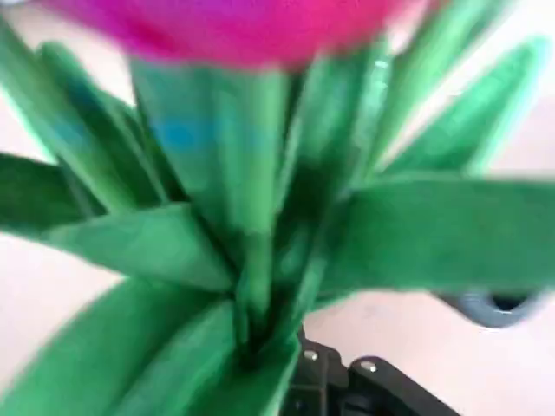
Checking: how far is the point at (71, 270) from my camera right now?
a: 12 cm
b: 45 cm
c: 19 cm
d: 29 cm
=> b: 45 cm
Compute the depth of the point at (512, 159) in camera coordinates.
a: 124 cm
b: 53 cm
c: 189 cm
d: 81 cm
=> b: 53 cm
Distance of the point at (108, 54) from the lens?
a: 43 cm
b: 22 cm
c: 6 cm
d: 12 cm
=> a: 43 cm
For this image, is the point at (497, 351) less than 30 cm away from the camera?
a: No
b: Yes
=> a: No
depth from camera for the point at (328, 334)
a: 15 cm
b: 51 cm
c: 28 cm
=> b: 51 cm
